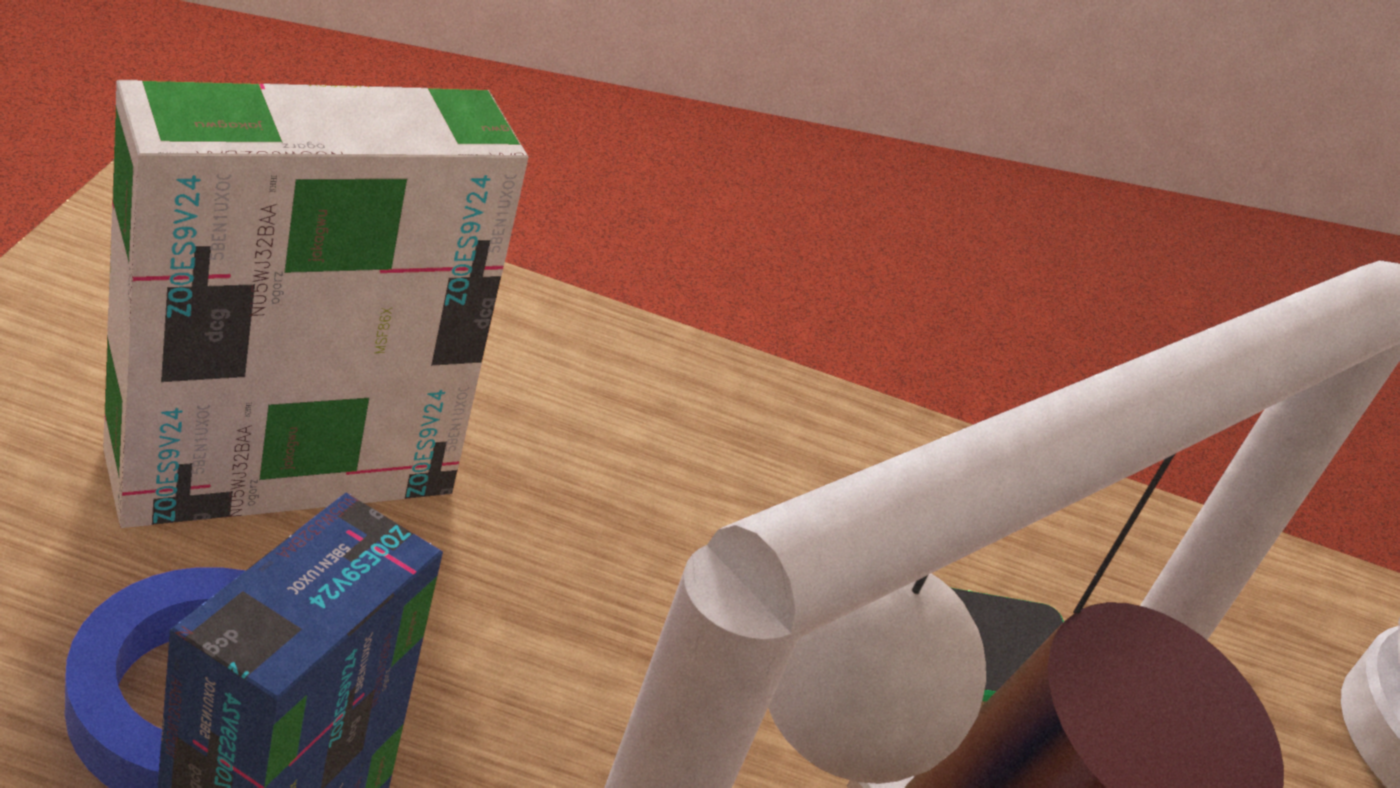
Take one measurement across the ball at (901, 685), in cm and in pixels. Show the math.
True span ≈ 5.3 cm
Edge pixels: (787, 741), (982, 646)
Apparent span = sqrt((982 - 787)^2 + (741 - 646)^2) = 217 px
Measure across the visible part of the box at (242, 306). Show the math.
True span ≈ 17.1 cm
Edge pixels: (108, 303), (492, 313)
Apparent span = sqrt((492 - 108)^2 + (313 - 303)^2) = 384 px
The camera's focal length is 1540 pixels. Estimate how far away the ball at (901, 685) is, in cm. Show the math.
Distance = focal length * true span / apparent span = 1540 * 5.3 / 217 = 37.6 cm
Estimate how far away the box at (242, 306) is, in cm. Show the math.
Distance = focal length * true span / apparent span = 1540 * 17.1 / 384 = 68.6 cm
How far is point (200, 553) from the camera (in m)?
0.727
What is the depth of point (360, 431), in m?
0.747
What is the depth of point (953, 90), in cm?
310.6
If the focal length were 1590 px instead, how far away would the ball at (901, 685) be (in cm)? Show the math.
Distance = focal length * true span / apparent span = 1590 * 5.3 / 217 = 38.8 cm
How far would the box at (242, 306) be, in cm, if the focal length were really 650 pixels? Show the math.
Distance = focal length * true span / apparent span = 650 * 17.1 / 384 = 28.9 cm
